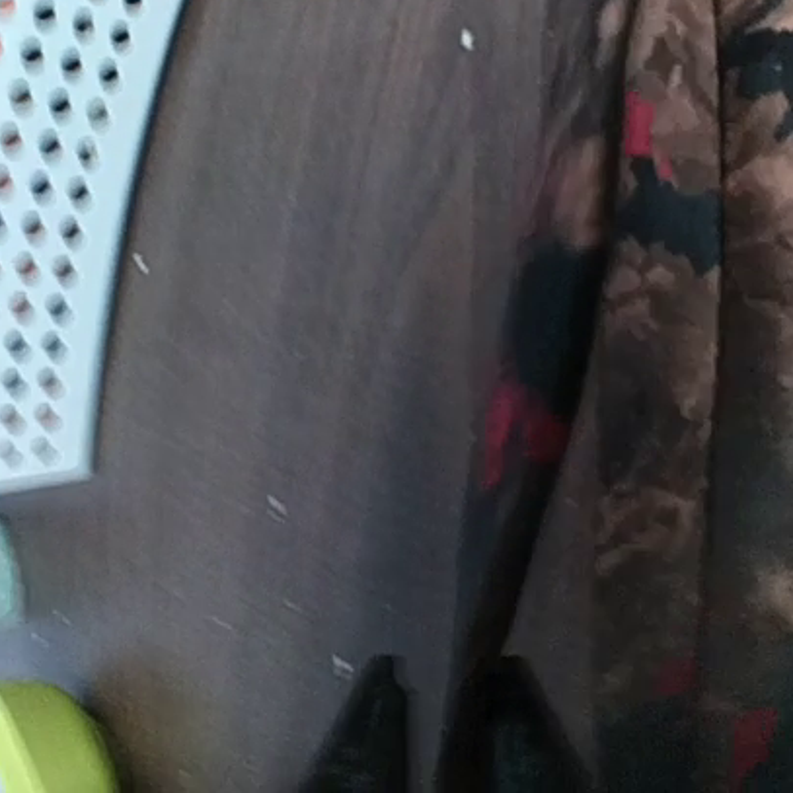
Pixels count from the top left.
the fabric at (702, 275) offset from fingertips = 0.042 meters right / 0.055 meters up / 0.036 meters forward
